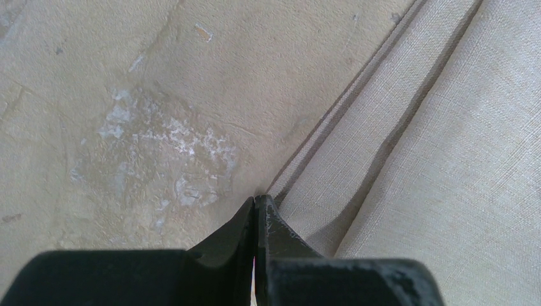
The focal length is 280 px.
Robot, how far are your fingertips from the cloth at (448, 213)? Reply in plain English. The fingertips are 3.9 inches from the cloth at (448, 213).
